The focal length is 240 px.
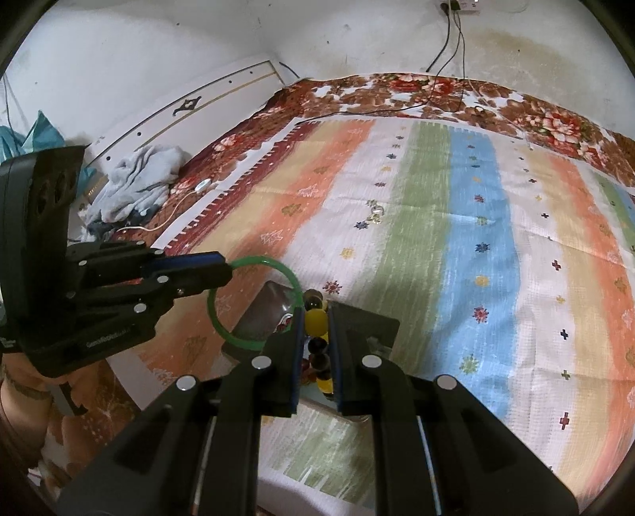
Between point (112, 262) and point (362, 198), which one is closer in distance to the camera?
point (112, 262)

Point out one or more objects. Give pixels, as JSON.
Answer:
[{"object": "bead bracelet", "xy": [316, 322]}]

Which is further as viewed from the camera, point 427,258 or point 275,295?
point 427,258

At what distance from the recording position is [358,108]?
2.430 ft

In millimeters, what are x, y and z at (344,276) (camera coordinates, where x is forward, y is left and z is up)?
(322, -36, -26)

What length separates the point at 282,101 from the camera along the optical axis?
0.939 meters

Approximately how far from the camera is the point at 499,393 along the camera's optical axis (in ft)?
0.560

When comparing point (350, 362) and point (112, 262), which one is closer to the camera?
point (350, 362)

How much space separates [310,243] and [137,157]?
62.4 centimetres

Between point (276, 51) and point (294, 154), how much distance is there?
94.6cm

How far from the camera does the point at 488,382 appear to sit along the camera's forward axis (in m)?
0.184

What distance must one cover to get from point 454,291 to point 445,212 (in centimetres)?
15.3

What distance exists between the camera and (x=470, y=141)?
1.617 feet

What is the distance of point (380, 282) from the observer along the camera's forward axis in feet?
0.995

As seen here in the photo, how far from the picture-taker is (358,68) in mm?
906

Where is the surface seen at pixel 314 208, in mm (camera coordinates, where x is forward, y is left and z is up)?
(425, 5, 85)

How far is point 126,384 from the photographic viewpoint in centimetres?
25.2

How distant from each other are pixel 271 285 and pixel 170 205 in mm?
480
